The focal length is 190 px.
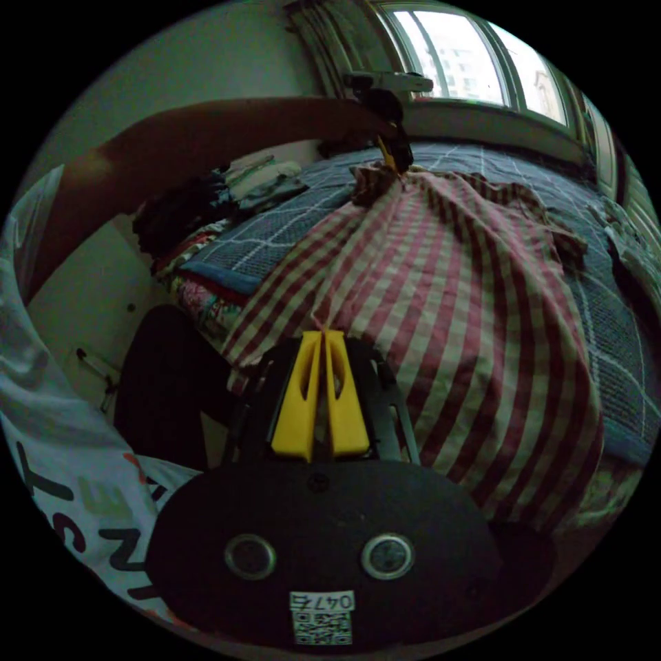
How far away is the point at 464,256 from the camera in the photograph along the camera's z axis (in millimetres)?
194

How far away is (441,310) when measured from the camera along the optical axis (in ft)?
0.521

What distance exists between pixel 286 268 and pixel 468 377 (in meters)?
0.233

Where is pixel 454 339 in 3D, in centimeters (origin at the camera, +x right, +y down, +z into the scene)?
(9.9, 0.4, 13.9)

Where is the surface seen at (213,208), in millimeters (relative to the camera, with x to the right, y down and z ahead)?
(-384, -403, 473)

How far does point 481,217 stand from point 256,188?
75.5 centimetres

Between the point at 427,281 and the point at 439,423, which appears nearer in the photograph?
the point at 439,423

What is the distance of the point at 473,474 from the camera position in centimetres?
9.7

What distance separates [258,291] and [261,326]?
0.178 ft

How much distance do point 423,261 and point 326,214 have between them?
0.261 m

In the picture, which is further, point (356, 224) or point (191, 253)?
point (191, 253)

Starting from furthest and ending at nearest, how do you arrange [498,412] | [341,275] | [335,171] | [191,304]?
[335,171] → [191,304] → [341,275] → [498,412]

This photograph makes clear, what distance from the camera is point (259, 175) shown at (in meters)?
0.688

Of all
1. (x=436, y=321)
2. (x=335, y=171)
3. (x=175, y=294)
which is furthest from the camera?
(x=335, y=171)

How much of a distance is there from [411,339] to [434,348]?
20 mm

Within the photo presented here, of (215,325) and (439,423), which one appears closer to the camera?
(439,423)

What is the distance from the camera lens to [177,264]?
483mm

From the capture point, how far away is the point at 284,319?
204mm

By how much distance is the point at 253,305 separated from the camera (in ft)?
0.737

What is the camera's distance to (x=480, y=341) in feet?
0.431

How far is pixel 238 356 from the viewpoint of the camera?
198mm

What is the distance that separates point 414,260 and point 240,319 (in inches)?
8.73

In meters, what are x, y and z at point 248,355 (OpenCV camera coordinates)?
(-0.090, 0.022, 0.195)
